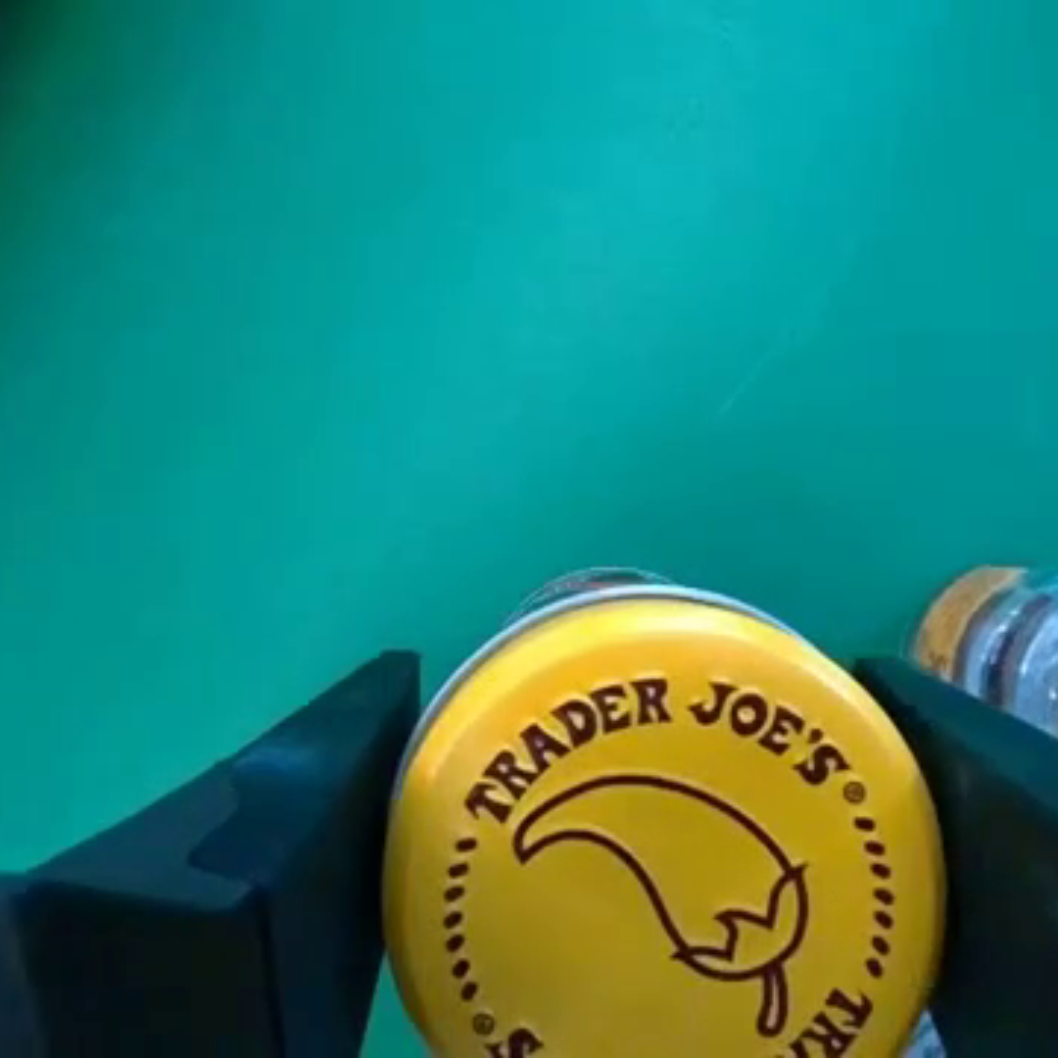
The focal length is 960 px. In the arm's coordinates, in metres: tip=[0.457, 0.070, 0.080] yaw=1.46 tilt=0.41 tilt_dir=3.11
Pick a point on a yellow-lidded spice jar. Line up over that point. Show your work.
Yellow-lidded spice jar: at (653, 880)
Going straight down, the gripper lands at: (616, 705)
Offset right in the image ≈ 0.001 m
Offset up in the image ≈ -0.012 m
Image right, in the arm's axes = (cos(yaw), sin(yaw)) = (cos(1.46), sin(1.46)) = (0.111, 0.994)
Image up, in the arm's axes = (-sin(yaw), cos(yaw)) = (-0.994, 0.111)
Move = offset right * image right + offset up * image up = 0.001 * (0.111, 0.994) + (-0.012) * (-0.994, 0.111) = (0.012, 0.000) m
Target = tip + move = (0.457, 0.070) + (0.012, 0.000) = (0.469, 0.070) m
Distance to move = sqrt(0.012^2 + 0.000^2) = 0.012 m
Lined up already (within 0.02 m)? 0.012 < 0.02, so yes
